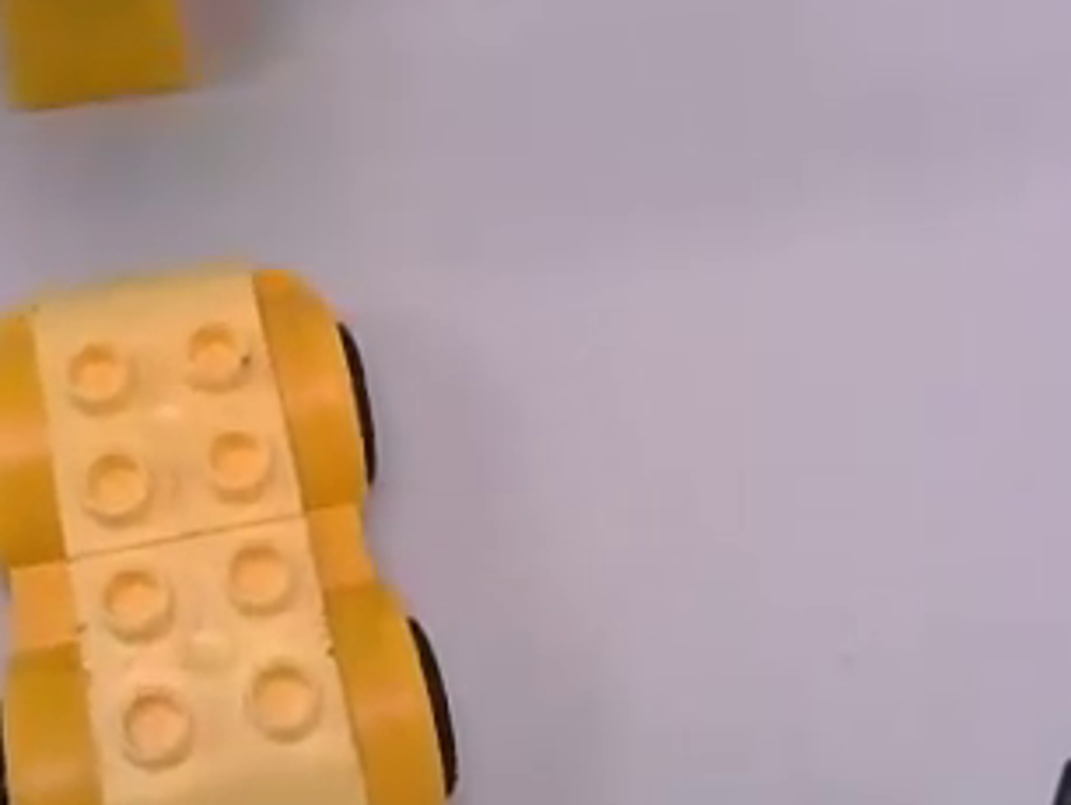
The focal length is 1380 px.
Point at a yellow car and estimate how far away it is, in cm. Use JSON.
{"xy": [218, 743], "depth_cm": 16.9}
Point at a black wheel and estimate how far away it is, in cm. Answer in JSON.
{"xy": [428, 666], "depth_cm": 18.7}
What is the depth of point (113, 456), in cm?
18.0
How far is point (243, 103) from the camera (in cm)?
25.6
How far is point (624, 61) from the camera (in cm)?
26.8
